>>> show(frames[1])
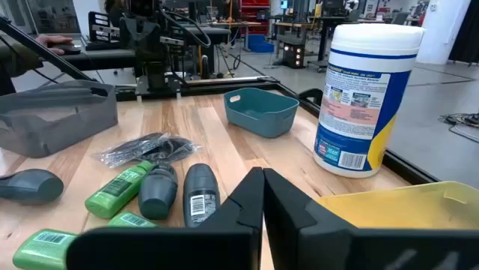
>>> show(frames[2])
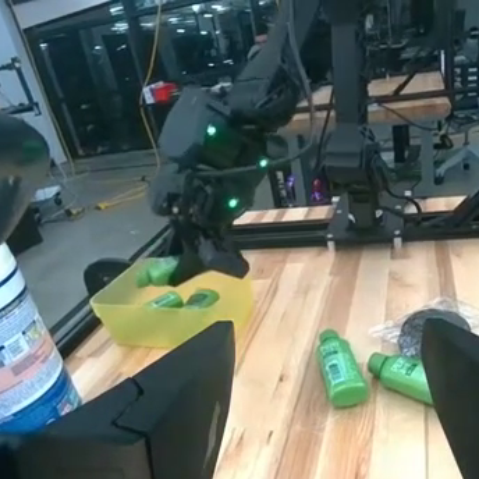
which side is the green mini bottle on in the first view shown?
Left

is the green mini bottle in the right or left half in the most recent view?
Right

